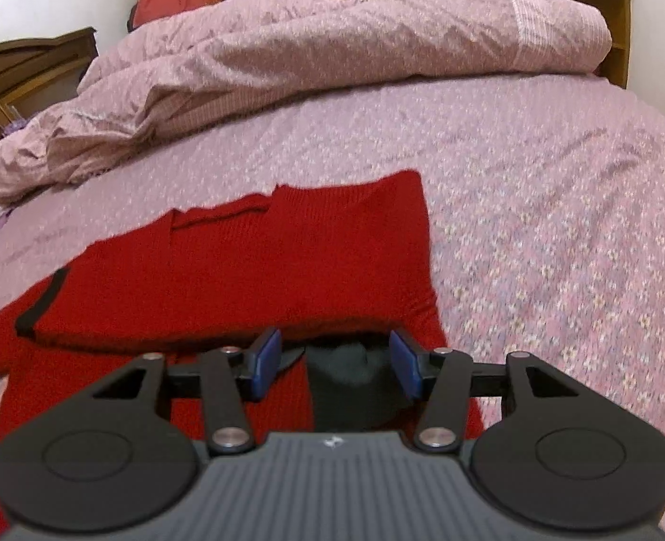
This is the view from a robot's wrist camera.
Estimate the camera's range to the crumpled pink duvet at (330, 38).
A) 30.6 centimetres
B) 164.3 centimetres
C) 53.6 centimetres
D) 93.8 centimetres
C) 53.6 centimetres
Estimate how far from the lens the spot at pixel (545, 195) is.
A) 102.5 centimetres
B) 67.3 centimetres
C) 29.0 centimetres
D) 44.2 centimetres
C) 29.0 centimetres
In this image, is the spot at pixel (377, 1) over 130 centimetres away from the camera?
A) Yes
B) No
B) No
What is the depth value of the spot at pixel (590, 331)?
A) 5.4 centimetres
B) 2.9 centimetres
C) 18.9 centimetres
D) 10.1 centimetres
C) 18.9 centimetres
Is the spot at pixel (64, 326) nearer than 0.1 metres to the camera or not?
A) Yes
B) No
B) No
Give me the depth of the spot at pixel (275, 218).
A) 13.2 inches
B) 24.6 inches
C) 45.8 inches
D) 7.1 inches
A) 13.2 inches
